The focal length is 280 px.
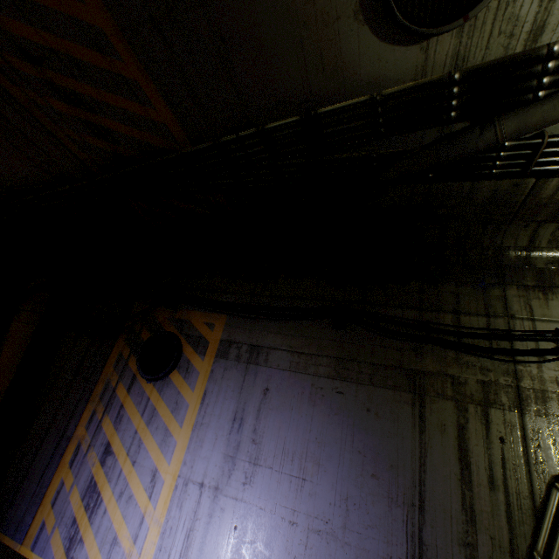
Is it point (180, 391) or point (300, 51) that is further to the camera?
point (180, 391)

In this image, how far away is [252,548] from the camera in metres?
3.16

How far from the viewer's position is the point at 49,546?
3.79 metres

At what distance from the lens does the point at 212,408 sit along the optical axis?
4.04m

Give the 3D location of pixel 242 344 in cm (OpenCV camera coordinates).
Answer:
(-58, 102, 438)

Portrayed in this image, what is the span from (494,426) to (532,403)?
1.58ft

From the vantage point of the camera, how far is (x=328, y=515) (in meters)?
3.11

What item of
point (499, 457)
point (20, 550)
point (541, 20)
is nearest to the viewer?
point (541, 20)

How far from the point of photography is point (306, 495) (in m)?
3.25

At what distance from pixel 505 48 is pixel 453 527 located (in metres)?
4.29

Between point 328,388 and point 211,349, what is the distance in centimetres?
193

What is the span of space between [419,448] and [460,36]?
12.8 feet

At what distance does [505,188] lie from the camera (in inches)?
126

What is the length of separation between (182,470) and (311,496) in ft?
5.74

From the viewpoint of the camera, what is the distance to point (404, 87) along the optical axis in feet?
7.89

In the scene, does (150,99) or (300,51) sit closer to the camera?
(300,51)

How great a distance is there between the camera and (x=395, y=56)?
2.33m

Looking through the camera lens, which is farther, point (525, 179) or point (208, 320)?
point (208, 320)

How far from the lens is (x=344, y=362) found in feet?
12.5

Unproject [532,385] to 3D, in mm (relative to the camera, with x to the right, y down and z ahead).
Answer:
(2838, 1191, 3137)

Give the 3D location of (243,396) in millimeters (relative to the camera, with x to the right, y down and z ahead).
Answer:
(-518, 1679, 3994)

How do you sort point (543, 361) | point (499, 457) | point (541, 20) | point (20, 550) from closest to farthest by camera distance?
point (541, 20)
point (499, 457)
point (543, 361)
point (20, 550)

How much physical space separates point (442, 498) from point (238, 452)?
7.73 feet
